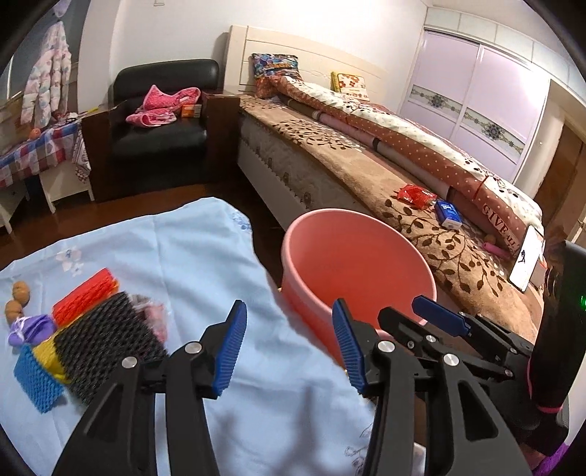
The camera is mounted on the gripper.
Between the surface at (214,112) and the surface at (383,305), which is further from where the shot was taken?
The surface at (214,112)
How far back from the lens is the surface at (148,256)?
25.7 centimeters
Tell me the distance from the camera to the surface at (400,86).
209.8 centimeters
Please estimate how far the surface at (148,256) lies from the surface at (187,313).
10.4 centimeters
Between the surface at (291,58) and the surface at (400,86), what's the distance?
168.8 centimeters
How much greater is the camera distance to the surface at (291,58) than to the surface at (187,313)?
112.6 centimeters
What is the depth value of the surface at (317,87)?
128.5 centimeters
